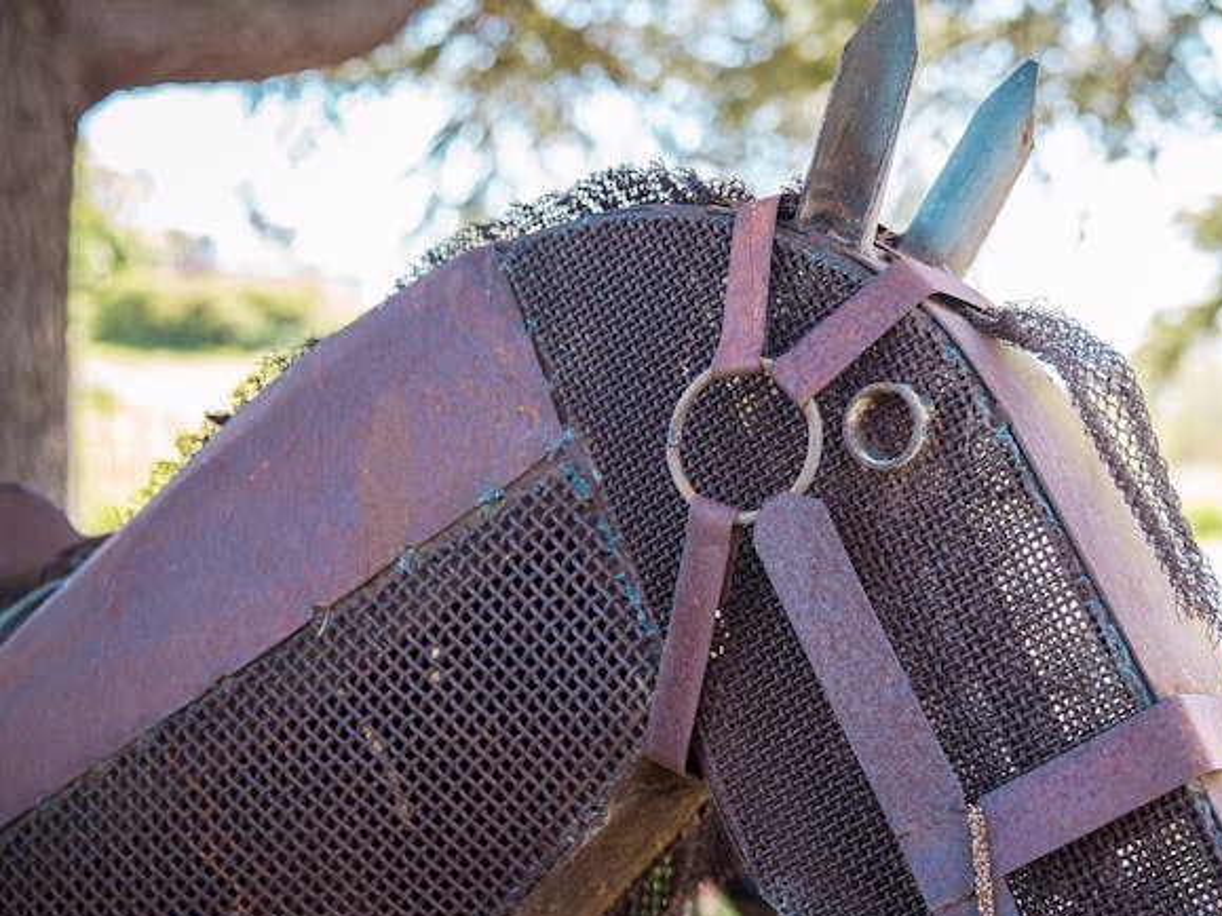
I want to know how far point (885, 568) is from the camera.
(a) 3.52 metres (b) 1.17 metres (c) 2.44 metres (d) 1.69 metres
b
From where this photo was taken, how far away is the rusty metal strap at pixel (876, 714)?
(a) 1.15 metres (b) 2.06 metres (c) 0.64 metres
a
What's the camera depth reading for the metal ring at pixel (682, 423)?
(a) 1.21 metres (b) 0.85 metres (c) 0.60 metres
a
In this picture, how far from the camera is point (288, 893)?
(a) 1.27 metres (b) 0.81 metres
a
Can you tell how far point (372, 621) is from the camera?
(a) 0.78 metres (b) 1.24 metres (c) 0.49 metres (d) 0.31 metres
b
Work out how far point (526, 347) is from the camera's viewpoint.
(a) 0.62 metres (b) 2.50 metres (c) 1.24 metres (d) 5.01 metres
c
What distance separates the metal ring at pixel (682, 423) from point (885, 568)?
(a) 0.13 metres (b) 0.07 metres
a
